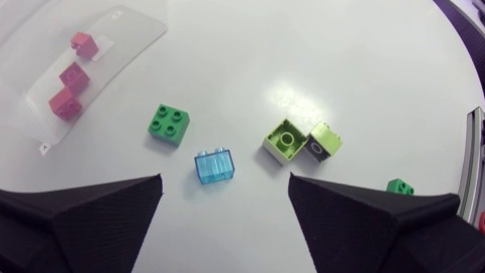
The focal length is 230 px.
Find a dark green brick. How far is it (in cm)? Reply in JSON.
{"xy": [170, 122], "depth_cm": 21.9}
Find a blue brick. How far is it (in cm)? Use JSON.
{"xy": [215, 165], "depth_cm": 19.1}
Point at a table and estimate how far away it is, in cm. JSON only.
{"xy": [366, 68], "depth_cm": 27.6}
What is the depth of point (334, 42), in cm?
29.4
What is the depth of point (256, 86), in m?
0.26
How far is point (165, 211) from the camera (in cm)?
20.2
